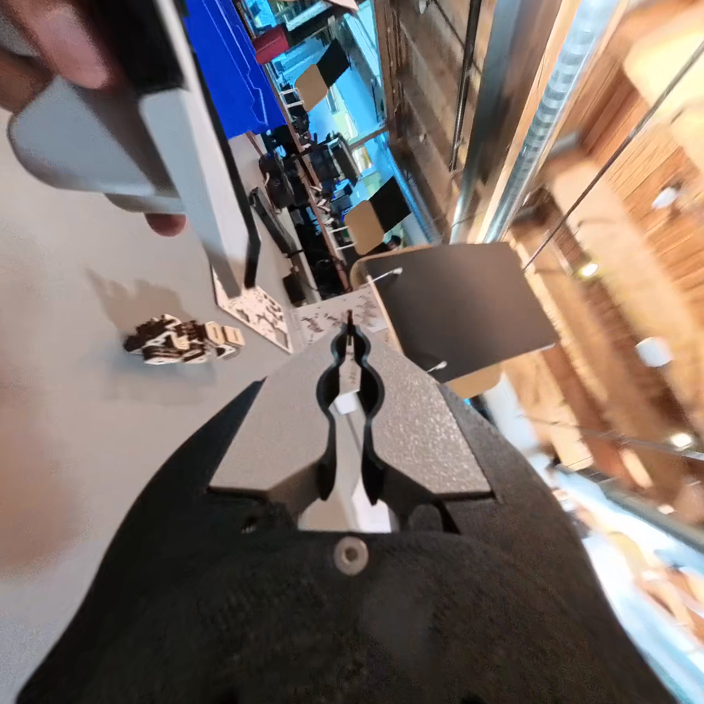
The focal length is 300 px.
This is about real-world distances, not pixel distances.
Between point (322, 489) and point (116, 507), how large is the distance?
0.446 feet

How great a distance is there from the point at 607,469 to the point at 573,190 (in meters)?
4.393

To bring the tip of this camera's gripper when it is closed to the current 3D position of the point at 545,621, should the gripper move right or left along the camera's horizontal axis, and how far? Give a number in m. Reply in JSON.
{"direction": "right", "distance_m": 0.028}

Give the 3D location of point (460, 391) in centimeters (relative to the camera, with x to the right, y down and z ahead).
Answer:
(20.8, 7.6, 56.6)

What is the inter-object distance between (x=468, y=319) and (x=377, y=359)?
57.2 cm

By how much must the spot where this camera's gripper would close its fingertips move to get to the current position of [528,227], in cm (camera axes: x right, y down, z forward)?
(260.5, -182.8, 420.6)

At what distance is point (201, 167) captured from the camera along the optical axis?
0.093m

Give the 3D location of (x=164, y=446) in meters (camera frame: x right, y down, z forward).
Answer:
(-0.116, 0.058, 0.183)

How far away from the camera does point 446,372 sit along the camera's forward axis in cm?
56.4

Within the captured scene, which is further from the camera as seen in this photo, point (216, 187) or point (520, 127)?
point (520, 127)

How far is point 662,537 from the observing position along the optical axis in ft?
10.136

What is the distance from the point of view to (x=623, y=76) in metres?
2.486

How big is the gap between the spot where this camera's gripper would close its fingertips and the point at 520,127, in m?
4.066

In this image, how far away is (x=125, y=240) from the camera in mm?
221

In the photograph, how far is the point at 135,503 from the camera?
6.2 centimetres

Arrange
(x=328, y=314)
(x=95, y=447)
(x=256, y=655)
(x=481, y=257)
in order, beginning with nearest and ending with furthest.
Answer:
(x=256, y=655) → (x=95, y=447) → (x=328, y=314) → (x=481, y=257)

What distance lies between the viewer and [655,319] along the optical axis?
2.771 m

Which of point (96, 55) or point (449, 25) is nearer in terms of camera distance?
point (96, 55)

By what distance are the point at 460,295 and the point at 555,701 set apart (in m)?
0.657

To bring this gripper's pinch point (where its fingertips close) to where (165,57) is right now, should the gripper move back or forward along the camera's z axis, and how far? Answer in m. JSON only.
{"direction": "back", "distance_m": 0.073}

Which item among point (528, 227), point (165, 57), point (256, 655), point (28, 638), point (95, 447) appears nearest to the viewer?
point (256, 655)

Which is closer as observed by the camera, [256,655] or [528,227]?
[256,655]

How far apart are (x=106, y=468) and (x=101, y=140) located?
14.3cm

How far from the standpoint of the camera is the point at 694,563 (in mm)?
2734

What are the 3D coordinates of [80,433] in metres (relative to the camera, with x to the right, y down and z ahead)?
(-0.131, 0.039, 0.142)

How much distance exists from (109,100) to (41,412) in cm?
12.9

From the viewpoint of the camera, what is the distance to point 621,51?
206.2 cm
